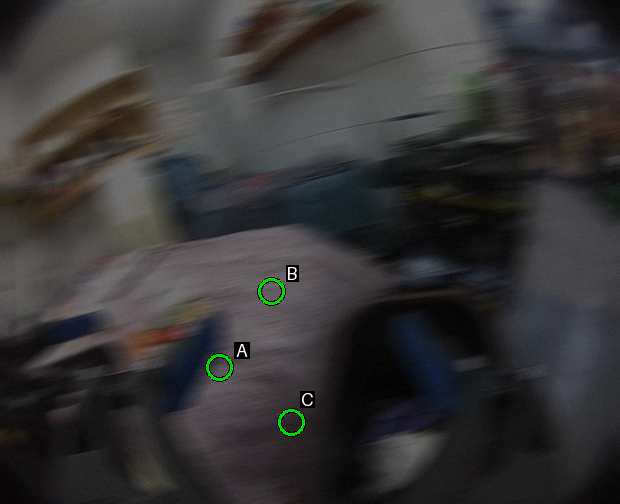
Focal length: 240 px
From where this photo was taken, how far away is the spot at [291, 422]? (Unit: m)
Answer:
Somewhere near 0.193 m.
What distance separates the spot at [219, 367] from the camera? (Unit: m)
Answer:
0.209 m.
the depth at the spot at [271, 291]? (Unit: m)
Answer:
The depth is 0.303 m.
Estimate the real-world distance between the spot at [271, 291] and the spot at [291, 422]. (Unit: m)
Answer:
About 0.164 m apart.
